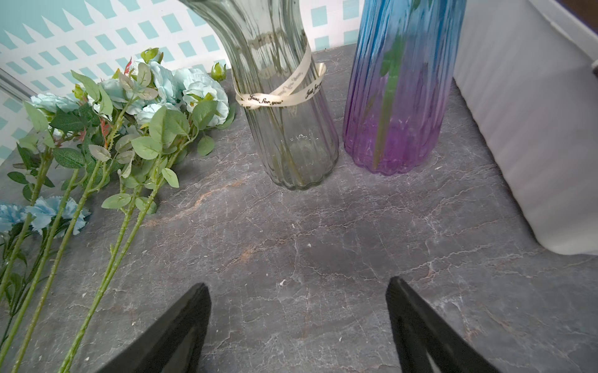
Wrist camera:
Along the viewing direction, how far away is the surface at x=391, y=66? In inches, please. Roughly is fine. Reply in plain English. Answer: The camera is separated from the surface at x=391, y=66 by 7 in.
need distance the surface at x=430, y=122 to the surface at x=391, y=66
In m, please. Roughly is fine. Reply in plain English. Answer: From the surface at x=430, y=122 to the surface at x=391, y=66 it is 0.07 m.
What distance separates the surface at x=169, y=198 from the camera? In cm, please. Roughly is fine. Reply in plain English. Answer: The distance between the lens and the surface at x=169, y=198 is 33 cm.
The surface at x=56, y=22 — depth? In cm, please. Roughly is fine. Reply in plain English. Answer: The range from the camera to the surface at x=56, y=22 is 45 cm.
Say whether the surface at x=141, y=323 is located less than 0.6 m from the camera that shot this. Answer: yep
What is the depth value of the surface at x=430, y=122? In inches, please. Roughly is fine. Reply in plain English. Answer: From the lens, the surface at x=430, y=122 is about 8 in away.
